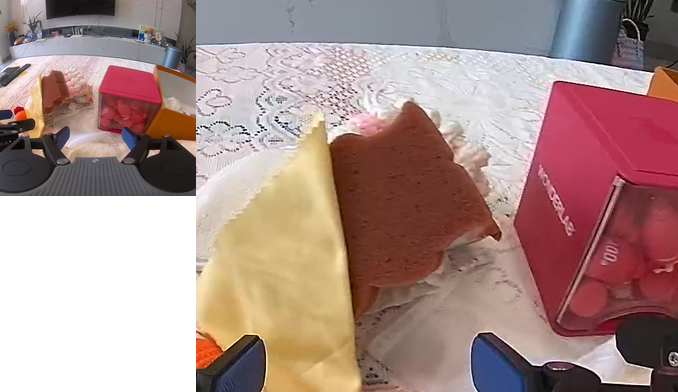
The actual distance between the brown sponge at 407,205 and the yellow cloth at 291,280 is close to 6.5 cm.
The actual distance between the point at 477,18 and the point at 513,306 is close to 171.1 cm.
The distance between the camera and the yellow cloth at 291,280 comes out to 23.0 cm.
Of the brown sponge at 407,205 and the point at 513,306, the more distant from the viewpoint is the point at 513,306.
